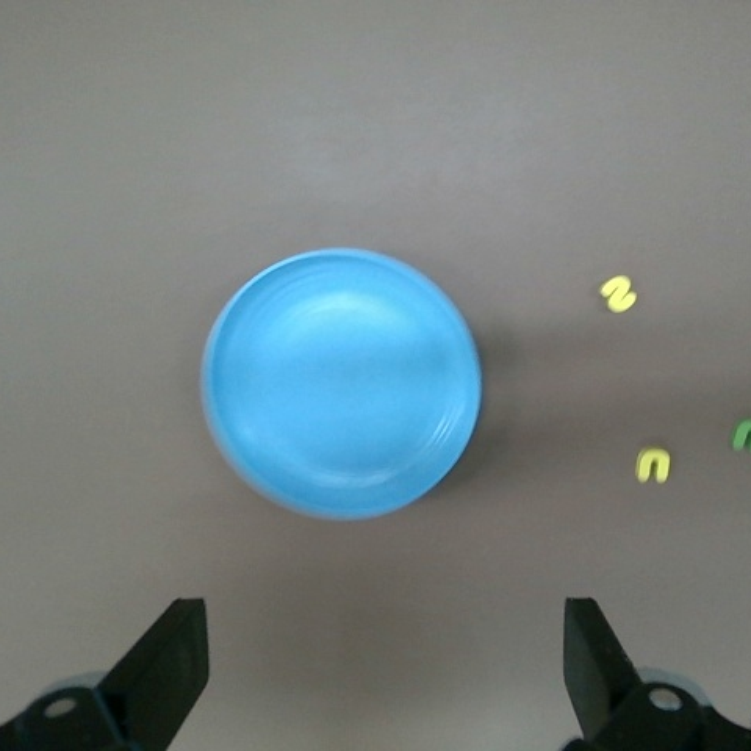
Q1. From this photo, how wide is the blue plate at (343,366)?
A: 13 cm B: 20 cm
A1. B

